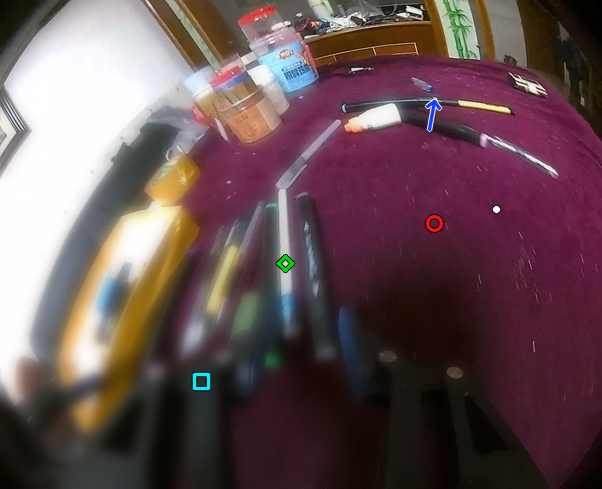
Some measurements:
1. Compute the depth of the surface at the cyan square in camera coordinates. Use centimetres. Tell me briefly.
Looks like 6.3 centimeters.
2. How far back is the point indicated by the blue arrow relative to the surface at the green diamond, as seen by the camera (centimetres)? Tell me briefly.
It's 4.1 centimeters deeper.
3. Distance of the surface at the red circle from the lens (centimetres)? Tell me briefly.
The depth is 15.6 centimeters.
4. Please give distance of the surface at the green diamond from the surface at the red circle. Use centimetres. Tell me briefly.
I get 12.2 centimeters.
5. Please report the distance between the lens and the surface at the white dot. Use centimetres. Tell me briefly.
The depth is 13.5 centimeters.
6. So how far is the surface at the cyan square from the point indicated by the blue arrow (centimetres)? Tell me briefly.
Looks like 36.7 centimeters.
